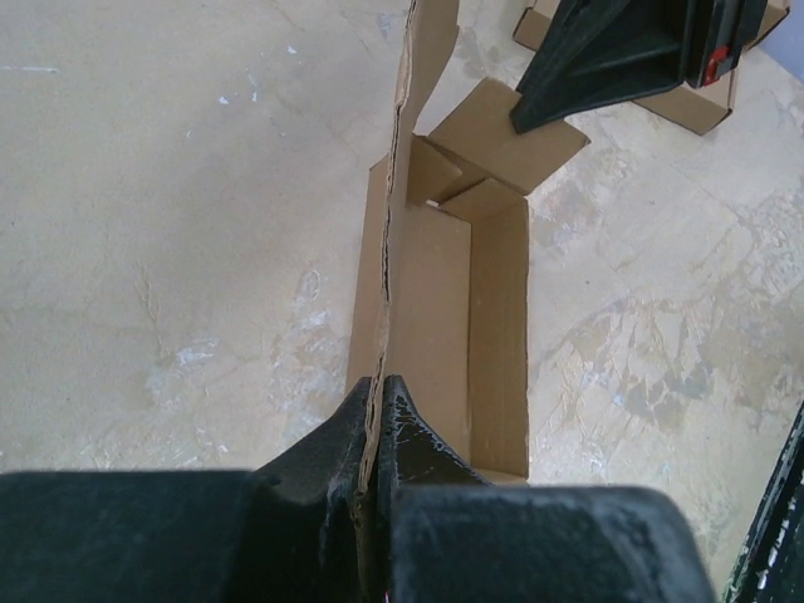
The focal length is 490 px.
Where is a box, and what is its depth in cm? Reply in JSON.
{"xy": [440, 323], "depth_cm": 30.3}
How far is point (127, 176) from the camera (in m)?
0.309
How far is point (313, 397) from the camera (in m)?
0.291
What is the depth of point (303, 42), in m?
0.378
